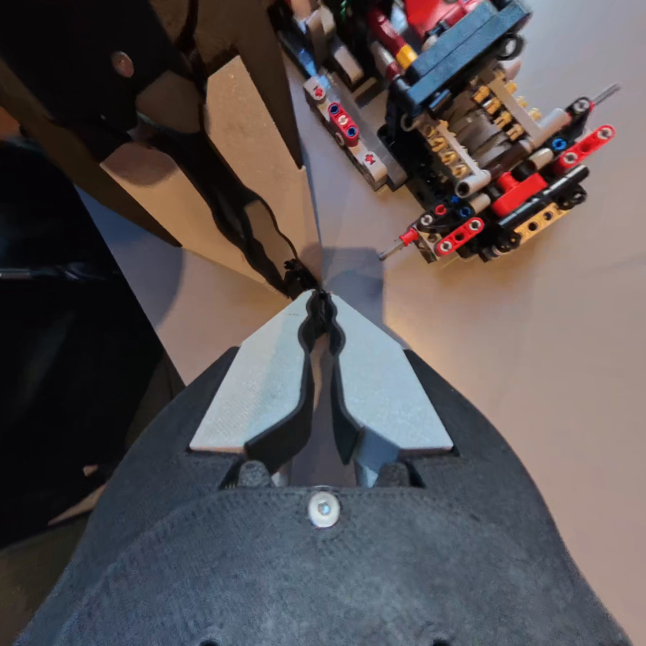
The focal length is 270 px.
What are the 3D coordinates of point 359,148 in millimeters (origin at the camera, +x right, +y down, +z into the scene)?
(20, -97, 152)

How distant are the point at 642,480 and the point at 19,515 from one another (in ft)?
1.449

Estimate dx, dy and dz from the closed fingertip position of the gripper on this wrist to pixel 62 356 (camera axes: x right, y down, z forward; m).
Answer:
(-0.205, 0.040, 0.061)

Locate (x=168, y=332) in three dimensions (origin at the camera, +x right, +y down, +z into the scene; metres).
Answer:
(-0.107, 0.007, 0.187)

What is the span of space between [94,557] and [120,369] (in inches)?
10.60

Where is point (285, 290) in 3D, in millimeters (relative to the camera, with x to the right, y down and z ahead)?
(-22, -19, 163)

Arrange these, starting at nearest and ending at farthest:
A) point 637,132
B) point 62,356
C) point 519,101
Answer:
1. point 519,101
2. point 637,132
3. point 62,356

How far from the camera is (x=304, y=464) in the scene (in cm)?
17.4

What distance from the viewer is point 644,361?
5.62 inches

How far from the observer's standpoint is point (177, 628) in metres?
0.037

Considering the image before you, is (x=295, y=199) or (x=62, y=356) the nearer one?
(x=295, y=199)

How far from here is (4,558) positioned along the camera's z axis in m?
0.234

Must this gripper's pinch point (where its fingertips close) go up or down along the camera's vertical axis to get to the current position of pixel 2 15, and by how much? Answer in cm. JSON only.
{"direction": "up", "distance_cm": 7.1}

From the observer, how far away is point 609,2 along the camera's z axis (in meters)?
0.141

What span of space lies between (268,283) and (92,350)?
0.198 metres

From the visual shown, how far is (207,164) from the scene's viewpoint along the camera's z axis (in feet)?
0.513

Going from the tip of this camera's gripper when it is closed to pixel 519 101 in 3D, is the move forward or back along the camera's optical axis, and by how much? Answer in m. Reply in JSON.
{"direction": "back", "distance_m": 0.036}

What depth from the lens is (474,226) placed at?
5.19 inches

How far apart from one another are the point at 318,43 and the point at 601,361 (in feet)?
0.757

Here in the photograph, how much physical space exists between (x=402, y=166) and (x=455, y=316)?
89 mm

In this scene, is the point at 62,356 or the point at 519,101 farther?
the point at 62,356

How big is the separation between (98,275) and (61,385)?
3.68 inches

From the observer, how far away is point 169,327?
0.187 m

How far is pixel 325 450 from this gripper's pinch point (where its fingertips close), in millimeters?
97

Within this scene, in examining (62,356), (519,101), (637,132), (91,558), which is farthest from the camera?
(62,356)

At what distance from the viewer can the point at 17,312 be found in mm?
185

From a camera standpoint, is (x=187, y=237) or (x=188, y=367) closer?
(x=187, y=237)
